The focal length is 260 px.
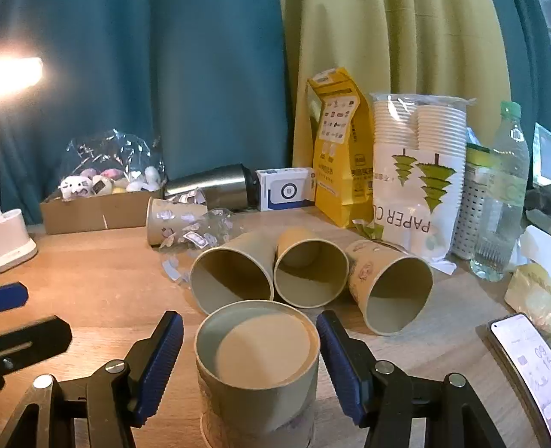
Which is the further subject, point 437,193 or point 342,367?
point 437,193

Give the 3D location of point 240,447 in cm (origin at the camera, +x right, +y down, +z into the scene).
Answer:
(-1.3, 10.3, 9.0)

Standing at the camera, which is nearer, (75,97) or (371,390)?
(371,390)

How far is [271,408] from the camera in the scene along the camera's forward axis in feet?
0.267

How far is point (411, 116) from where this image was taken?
0.305 m

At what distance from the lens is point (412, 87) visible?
0.502 meters

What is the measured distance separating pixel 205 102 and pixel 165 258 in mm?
300

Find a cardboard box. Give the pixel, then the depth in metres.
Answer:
(95, 213), 0.398 metres

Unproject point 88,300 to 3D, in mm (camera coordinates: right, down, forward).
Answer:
(-206, 82, 229)

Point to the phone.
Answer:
(539, 376)

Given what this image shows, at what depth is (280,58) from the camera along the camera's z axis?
46.7 centimetres

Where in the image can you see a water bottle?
(504, 196)

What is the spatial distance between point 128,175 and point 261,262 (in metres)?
0.377

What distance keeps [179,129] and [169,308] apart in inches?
14.00

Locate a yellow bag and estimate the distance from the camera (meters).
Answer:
(341,149), 0.404 meters

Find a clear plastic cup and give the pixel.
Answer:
(206,230)

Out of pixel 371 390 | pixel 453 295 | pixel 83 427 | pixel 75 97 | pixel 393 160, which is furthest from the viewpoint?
pixel 75 97

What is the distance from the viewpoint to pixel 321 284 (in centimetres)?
26.7

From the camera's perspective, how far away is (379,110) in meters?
0.343

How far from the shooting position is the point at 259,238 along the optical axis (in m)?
0.268

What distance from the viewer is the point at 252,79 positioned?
1.488 feet

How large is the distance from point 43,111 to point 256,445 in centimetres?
64.6

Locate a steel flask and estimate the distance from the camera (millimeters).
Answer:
[210, 190], 459 millimeters
